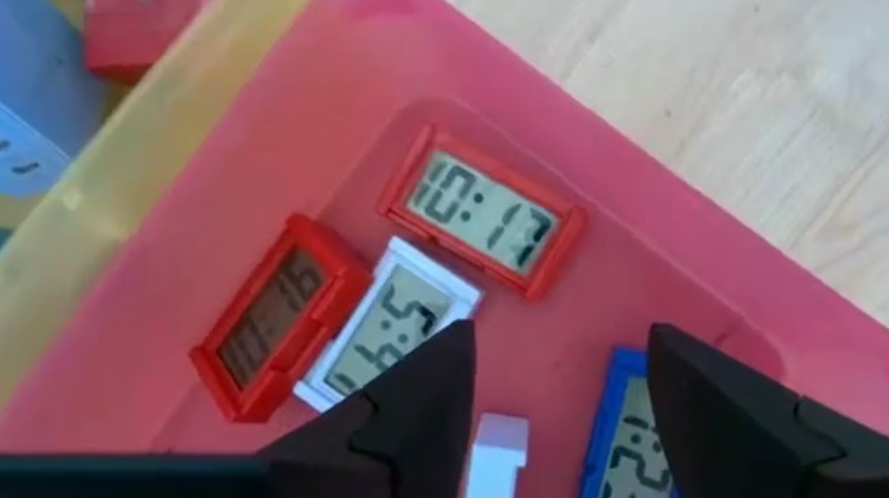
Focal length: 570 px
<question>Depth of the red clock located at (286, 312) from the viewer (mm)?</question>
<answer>185</answer>
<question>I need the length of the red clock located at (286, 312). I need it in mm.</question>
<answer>66</answer>
